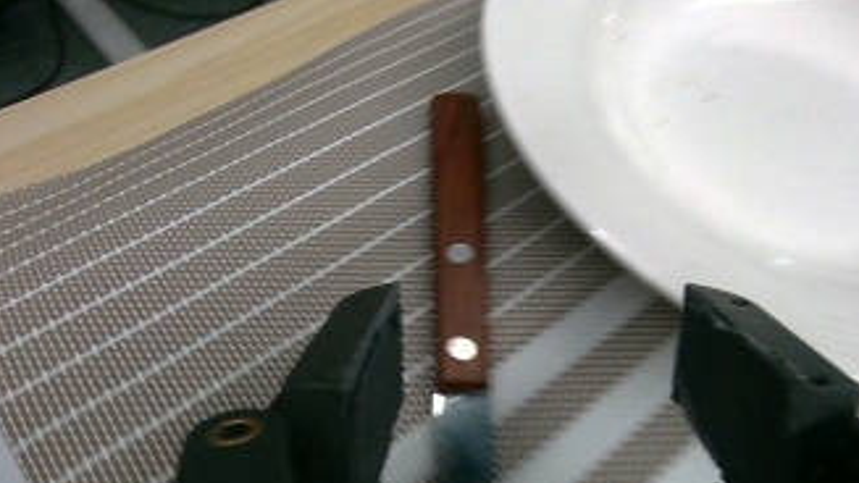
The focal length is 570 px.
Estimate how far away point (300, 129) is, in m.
0.185
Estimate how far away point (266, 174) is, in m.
0.171
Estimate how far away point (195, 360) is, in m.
0.141
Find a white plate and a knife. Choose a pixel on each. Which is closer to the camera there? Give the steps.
White plate: at (778, 127), depth ≈ 19.1 cm
Knife: at (461, 408), depth ≈ 13.7 cm
Depths: 13.7 < 19.1
Closer to the camera: knife
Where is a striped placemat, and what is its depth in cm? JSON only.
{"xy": [156, 271], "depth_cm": 15.2}
